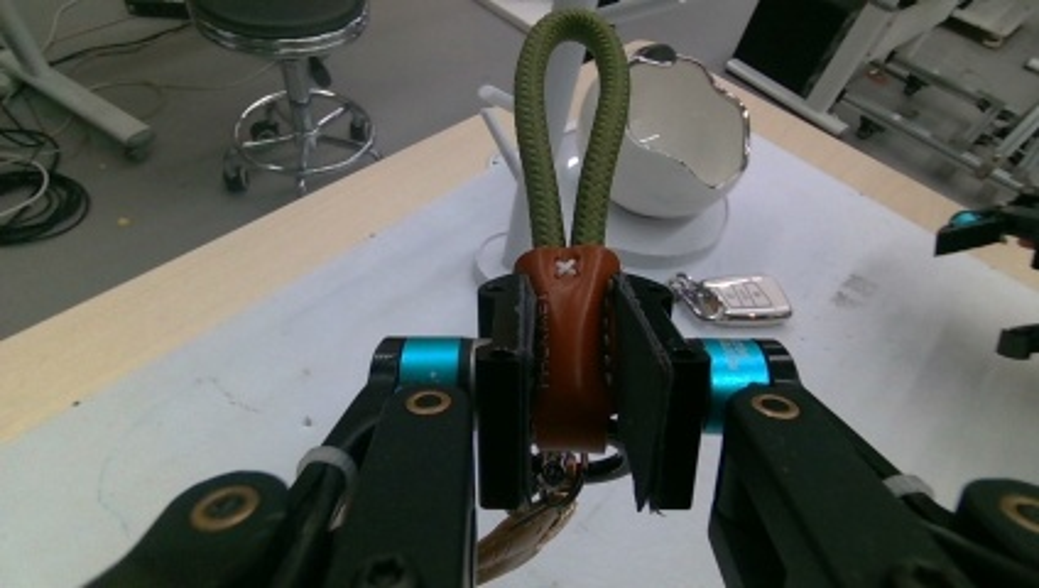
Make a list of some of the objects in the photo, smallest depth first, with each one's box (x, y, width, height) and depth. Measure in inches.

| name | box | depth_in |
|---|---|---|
| silver car key | [669, 272, 123, 54] | 15.2 |
| white ceramic cup | [578, 44, 172, 174] | 17.6 |
| black stool | [186, 0, 194, 194] | 48.7 |

